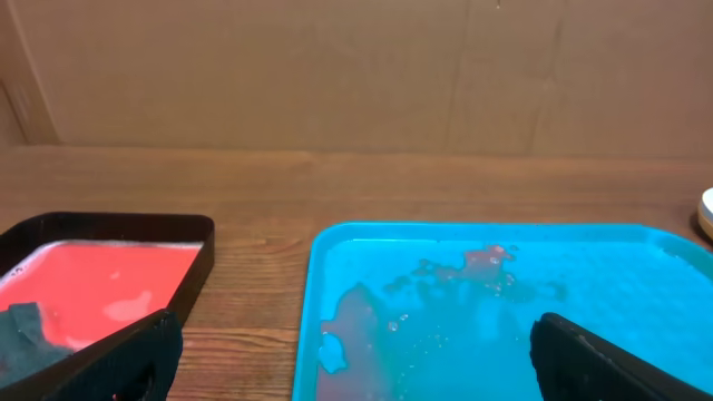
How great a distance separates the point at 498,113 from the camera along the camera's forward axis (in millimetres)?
587

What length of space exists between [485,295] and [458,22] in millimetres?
397

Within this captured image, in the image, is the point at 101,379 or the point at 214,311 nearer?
the point at 101,379

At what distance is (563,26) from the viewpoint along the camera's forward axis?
1.720ft

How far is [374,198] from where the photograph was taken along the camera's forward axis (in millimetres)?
478

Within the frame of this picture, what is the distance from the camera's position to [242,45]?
0.532 metres

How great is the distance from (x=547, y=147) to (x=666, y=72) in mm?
199

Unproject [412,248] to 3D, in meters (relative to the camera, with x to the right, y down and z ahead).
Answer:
(0.058, 0.049, 0.382)

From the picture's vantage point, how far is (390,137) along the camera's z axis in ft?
1.989

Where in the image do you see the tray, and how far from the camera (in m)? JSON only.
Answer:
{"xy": [501, 323], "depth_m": 0.301}

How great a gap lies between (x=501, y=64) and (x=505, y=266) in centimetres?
34.2

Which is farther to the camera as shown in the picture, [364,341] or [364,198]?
[364,198]

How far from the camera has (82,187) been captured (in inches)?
19.04

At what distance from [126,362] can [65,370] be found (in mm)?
12

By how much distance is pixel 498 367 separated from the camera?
0.266 metres

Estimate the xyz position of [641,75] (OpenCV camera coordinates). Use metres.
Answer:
(0.443, -0.199, 0.559)

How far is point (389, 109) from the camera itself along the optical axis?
1.912ft
